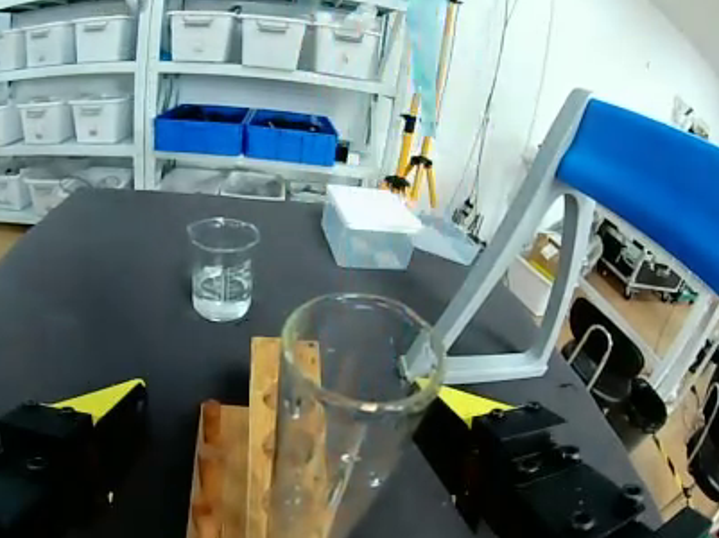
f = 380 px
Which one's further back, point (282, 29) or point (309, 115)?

Point (309, 115).

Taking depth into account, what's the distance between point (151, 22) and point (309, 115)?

3.4ft.

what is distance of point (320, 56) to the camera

4.7ft.

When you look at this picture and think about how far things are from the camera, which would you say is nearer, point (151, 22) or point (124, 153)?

Point (151, 22).

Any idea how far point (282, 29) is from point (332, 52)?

0.8ft.

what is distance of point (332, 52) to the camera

4.7ft.

